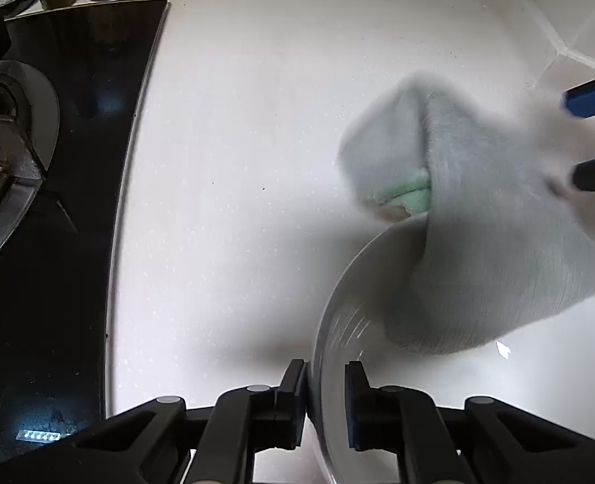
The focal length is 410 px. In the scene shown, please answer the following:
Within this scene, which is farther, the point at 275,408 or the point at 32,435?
the point at 32,435

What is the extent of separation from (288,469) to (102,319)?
120 mm

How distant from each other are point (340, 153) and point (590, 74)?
30.5 cm

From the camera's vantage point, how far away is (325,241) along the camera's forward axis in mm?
236

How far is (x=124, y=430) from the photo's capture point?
79 millimetres

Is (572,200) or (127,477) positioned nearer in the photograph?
(127,477)

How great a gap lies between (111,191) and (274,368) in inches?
5.38

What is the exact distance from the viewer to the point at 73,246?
20.6cm

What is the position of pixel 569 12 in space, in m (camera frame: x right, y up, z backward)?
(0.257, 0.234, -0.294)

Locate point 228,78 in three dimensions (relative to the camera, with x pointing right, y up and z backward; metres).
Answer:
(-0.051, 0.117, -0.278)

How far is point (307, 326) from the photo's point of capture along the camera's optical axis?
213mm

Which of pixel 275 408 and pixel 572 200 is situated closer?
pixel 275 408

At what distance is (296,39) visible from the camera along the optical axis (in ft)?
1.01

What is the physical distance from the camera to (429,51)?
0.33 m

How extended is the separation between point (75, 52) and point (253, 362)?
0.884ft

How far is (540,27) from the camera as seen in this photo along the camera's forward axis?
1.072 feet

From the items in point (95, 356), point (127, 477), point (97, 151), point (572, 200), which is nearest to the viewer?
point (127, 477)

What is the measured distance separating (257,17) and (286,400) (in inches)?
12.45

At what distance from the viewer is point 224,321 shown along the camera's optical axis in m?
0.21

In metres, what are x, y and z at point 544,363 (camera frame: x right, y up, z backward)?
(0.120, -0.058, -0.170)

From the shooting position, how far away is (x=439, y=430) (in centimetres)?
7.3

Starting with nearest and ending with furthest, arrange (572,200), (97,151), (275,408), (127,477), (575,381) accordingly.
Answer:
(127,477) → (275,408) → (575,381) → (97,151) → (572,200)

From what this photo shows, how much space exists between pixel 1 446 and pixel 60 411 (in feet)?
0.14
